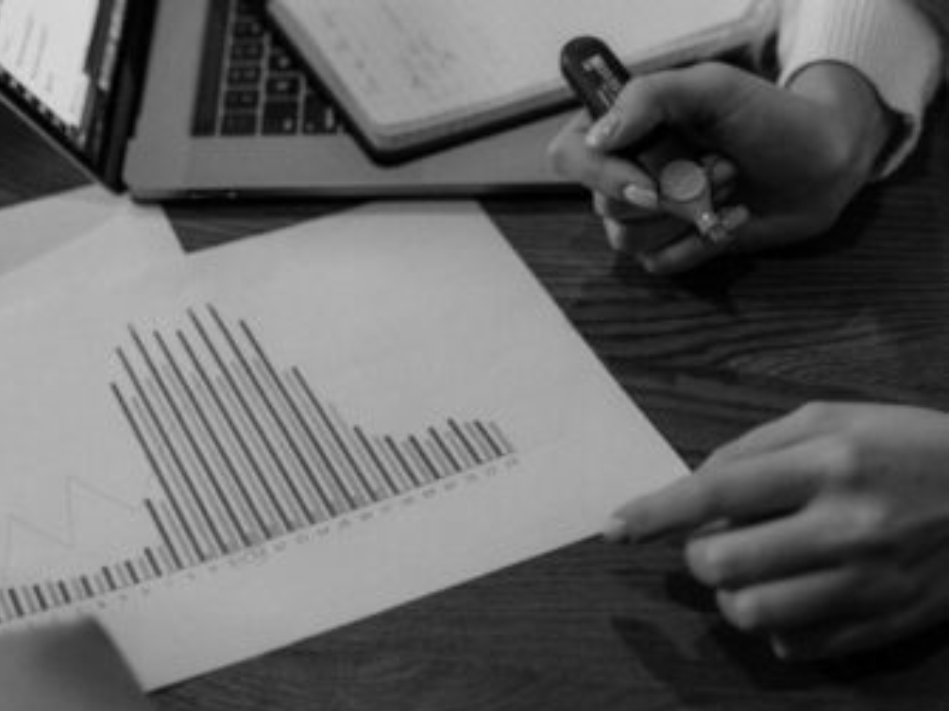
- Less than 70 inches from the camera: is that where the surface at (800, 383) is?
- yep
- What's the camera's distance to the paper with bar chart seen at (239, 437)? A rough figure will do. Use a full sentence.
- Looking through the camera, the paper with bar chart seen at (239, 437) is about 32 inches away.
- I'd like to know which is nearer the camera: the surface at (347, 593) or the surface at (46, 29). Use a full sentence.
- Of the surface at (347, 593) and the surface at (46, 29), the lower depth value goes to the surface at (347, 593).
